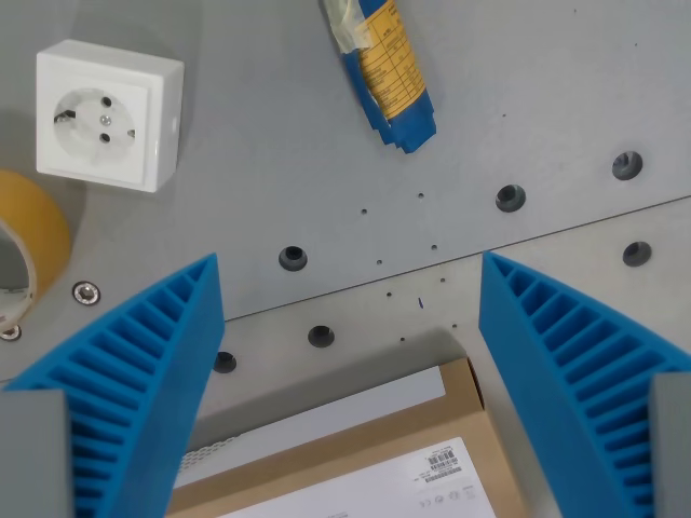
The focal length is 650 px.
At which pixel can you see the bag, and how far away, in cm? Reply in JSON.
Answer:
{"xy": [387, 70], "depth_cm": 33.6}

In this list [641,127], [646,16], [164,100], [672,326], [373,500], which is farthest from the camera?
[672,326]

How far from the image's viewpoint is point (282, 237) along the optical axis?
41.1 cm

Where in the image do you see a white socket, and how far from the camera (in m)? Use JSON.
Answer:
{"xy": [106, 113], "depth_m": 0.342}

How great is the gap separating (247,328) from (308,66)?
17.6cm

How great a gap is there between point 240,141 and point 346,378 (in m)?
0.18

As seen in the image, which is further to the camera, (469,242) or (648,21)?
(469,242)

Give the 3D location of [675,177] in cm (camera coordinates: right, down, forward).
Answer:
(19.8, -5.4, 39.9)

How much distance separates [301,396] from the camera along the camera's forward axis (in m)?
0.47

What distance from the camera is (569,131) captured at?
0.39m

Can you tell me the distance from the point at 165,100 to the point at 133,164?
0.121 feet

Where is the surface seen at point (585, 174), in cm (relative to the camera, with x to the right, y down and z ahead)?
(14.3, -5.6, 39.7)

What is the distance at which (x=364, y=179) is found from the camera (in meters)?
0.40

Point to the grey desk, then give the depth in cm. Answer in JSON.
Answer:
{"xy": [270, 152], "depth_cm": 38.7}

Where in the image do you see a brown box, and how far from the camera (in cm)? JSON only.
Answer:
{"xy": [430, 439], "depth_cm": 39.9}

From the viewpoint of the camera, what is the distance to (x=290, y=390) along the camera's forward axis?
462mm

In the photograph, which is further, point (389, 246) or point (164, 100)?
point (389, 246)

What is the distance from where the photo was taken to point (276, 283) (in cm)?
42.5

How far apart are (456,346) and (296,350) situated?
4.32 inches

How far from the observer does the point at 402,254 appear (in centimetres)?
41.7

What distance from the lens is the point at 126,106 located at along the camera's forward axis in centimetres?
32.6
